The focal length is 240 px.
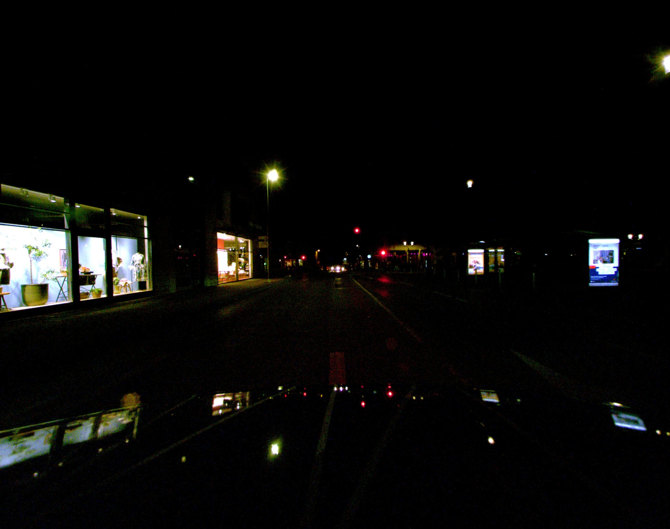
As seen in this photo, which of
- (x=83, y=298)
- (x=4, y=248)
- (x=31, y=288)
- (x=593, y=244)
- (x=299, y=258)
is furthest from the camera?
(x=299, y=258)

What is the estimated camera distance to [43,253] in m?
7.27

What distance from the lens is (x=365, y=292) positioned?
1256cm

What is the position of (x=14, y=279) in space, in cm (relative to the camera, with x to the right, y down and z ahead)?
(-909, 36, 665)

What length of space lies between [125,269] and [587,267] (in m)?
18.9

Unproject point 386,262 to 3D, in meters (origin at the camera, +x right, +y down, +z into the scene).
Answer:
(8.65, -0.73, 40.94)

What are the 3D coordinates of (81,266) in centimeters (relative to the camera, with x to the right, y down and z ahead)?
(-895, -2, 826)

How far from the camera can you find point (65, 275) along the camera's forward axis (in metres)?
7.51

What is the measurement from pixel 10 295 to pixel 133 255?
398cm

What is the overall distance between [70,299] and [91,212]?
3.84 m

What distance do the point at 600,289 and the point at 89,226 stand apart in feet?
73.9

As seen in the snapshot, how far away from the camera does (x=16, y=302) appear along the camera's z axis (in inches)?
262

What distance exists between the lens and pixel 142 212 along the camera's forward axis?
956 cm

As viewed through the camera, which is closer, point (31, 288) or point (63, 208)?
point (31, 288)

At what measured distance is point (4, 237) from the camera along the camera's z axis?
643 centimetres

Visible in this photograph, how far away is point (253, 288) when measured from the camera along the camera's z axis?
584 inches

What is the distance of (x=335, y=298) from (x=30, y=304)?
9385mm

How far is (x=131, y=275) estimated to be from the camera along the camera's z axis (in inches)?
400

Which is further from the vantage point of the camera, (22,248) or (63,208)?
(63,208)

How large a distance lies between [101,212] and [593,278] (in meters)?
18.5

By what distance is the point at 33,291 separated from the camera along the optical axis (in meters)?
6.57

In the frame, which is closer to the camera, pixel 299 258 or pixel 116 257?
pixel 116 257

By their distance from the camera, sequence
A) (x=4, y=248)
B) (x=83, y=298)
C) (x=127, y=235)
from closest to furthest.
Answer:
(x=4, y=248) → (x=83, y=298) → (x=127, y=235)
